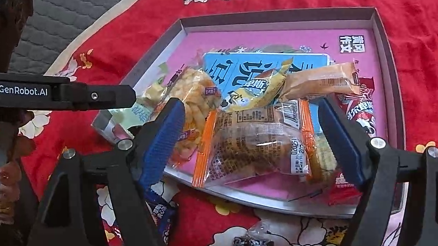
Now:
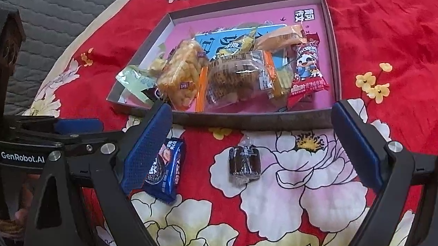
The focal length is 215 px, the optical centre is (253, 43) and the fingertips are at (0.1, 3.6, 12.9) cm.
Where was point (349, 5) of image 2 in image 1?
[408, 35]
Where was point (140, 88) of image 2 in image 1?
[129, 121]
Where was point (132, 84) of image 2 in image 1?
[121, 113]
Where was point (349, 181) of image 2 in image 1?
out of view
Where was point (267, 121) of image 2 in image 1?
[292, 209]
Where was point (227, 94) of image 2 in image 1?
[240, 168]
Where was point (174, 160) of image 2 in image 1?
[161, 228]
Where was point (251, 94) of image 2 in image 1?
[275, 171]
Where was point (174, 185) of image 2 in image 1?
out of view
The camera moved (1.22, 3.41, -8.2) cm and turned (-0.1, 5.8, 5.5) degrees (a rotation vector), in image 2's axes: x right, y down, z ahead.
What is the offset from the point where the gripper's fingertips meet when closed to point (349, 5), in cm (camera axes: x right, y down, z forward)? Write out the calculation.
In image 1: (408, 35)
Lens distortion: too large to triangulate
Depth ≈ 31.1 cm
Right of the camera ≈ 15.2 cm
Down from the camera ≈ -6.0 cm
From the fingertips = (right, down, depth) - fingertips = (15.2, -6.0, 31.1) - (0.1, 3.6, 12.9) = (15.1, -9.6, 18.2) cm
Would the fingertips close on that exact spot? no
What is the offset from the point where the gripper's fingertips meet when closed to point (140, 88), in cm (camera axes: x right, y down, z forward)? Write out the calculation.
In image 1: (129, 121)
Lens distortion: too large to triangulate
Depth ≈ 26.5 cm
Right of the camera ≈ -15.7 cm
Down from the camera ≈ 6.3 cm
From the fingertips = (right, down, depth) - fingertips = (-15.7, 6.3, 26.5) - (0.1, 3.6, 12.9) = (-15.8, 2.7, 13.6) cm
Would the fingertips close on that exact spot? no
